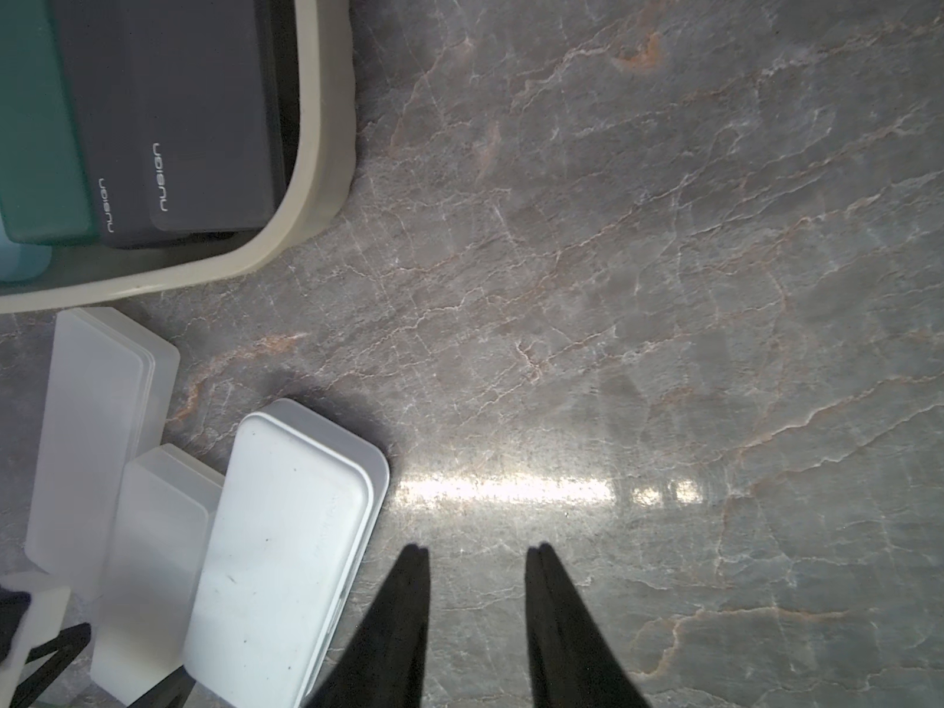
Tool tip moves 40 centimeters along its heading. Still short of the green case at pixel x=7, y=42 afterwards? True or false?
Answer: false
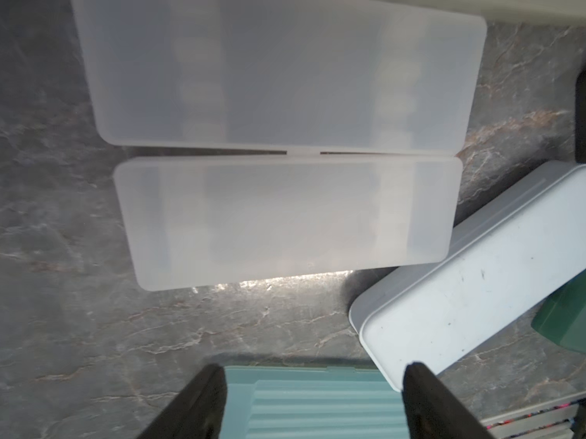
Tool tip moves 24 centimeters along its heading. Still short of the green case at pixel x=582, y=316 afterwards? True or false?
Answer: false
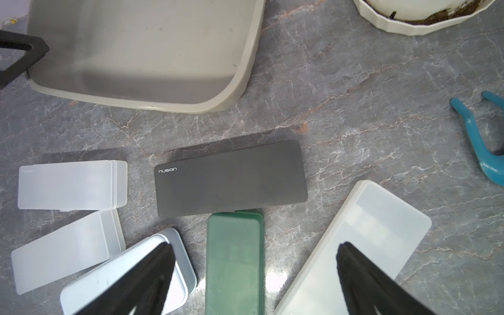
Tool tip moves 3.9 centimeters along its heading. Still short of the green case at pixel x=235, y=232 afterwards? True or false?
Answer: true
